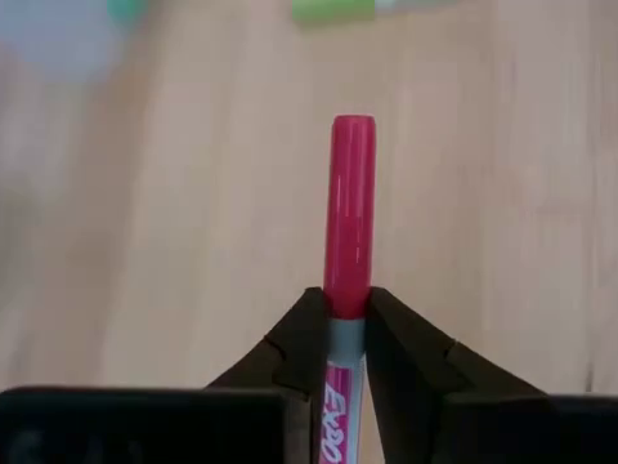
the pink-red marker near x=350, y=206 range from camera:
10 cm
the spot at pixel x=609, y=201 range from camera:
22 cm
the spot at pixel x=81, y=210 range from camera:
24 cm
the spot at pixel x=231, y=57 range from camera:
25 cm
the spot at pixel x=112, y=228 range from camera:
24 cm
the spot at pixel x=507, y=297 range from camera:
21 cm
